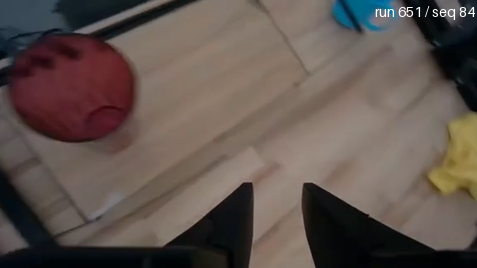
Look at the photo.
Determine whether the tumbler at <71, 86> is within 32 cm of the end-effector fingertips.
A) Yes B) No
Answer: A)
